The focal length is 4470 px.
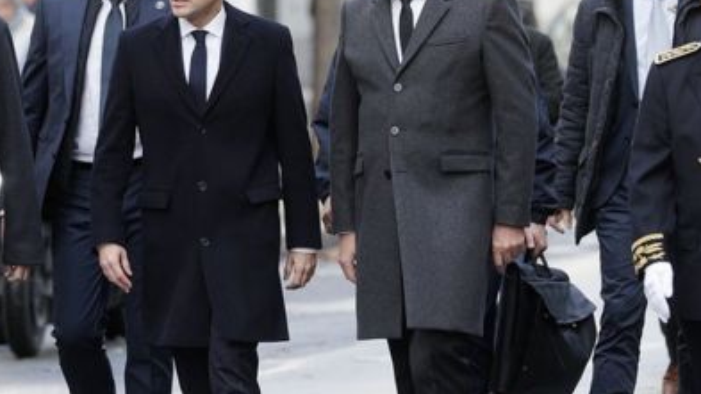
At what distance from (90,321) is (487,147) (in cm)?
186

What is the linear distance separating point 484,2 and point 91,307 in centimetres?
204

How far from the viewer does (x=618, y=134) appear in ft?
54.8

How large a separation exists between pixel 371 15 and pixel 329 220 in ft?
2.83

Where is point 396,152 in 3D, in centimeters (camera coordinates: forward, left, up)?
(1422, -15, 14)

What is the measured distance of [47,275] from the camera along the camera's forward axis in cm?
2299

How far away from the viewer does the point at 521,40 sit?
1430cm

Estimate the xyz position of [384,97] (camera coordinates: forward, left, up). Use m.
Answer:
(14.27, -0.11, 0.32)

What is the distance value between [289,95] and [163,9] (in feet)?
4.12

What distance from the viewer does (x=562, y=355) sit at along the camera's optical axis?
1484 centimetres

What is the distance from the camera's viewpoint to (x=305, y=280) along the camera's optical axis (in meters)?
14.6

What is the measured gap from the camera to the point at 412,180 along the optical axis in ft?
46.6

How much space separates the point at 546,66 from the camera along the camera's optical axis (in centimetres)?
1942

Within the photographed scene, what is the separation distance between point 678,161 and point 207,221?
1.88 m

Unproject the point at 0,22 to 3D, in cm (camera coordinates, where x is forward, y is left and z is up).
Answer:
(1438, 113, 56)

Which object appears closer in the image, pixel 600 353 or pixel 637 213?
pixel 637 213

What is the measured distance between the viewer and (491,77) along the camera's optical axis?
14.1 m

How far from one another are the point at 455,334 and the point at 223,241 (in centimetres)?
91

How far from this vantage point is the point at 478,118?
1421 centimetres
